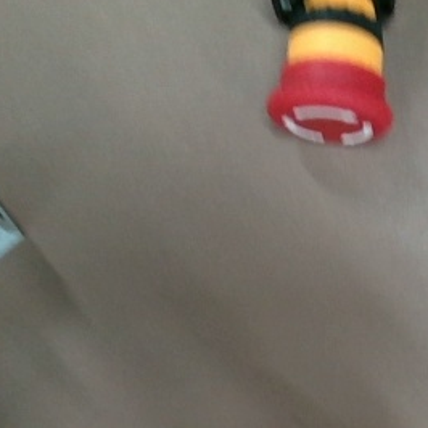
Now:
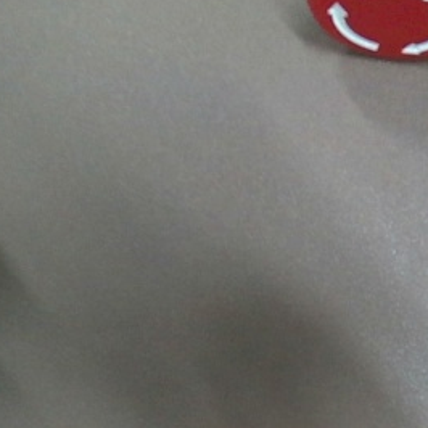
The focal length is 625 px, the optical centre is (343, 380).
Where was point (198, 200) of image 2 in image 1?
[201, 249]
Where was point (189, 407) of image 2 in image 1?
[198, 396]
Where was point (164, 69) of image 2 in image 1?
[174, 156]
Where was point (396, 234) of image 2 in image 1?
[342, 270]
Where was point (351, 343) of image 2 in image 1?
[312, 350]
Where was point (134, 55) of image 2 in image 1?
[152, 147]
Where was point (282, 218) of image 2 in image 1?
[260, 260]
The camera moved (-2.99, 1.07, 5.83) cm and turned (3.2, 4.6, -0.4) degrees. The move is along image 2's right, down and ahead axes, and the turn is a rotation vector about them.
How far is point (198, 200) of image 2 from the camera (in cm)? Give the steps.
In image 1: (201, 249)
Lens distortion: small
Without the rotation = (201, 249) rotated by (-3.2, -4.6, 0.4) degrees = (150, 281)
Disparity in y = 281 - 200 = 81 px
Pixels from centre = 281 - 380 = -99 px
Depth = (focal length * move down - pixels from centre * move ahead) / disparity = (625 * 1.07 - (-99) * 5.83) / 81 = (668.75 - (-577.17)) / 81 = 1245.92 / 81 = 15.4 cm
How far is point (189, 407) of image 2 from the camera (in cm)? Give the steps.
In image 1: (198, 396)
Lens distortion: small
Without the rotation = (198, 396) rotated by (-3.2, -4.6, 0.4) degrees = (143, 431)
Disparity in x = 143 - 189 = -46 px
Pixels from centre = 143 - 343 = -200 px
Depth = (focal length * move right - pixels from centre * move ahead) / disparity = (625 * (-2.99) - (-200) * 5.83) / (-46) = (-1868.75 - (-1166)) / (-46) = -702.75 / (-46) = 15.3 cm
